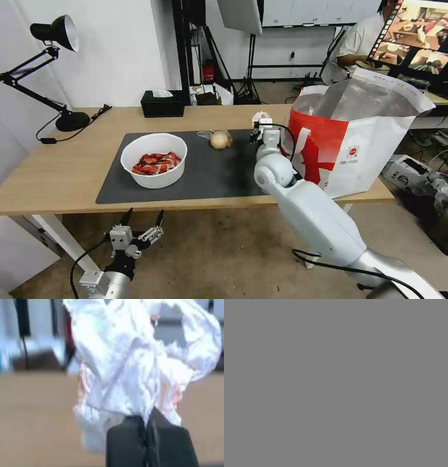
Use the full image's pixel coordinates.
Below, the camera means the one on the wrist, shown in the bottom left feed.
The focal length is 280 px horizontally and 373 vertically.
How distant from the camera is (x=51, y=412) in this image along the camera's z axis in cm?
46.6

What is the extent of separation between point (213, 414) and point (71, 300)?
1.259 feet

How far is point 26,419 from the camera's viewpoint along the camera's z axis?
1.474 feet

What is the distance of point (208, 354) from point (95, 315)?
6.4cm

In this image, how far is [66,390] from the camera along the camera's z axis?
0.52m

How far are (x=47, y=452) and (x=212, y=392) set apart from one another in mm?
321

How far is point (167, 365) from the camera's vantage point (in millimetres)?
150

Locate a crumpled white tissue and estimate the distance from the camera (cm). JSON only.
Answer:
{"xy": [139, 355], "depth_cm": 14.0}

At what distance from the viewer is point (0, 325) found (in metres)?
1.18

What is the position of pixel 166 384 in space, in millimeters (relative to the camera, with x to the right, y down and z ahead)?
(29, 1, 150)

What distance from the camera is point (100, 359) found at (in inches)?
5.59

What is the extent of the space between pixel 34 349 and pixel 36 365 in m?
0.11

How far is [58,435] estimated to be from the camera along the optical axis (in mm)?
421

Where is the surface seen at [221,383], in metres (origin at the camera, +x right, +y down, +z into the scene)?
(0.221, 0.000, 0.568)

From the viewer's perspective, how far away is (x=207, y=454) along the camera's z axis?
39.3 cm
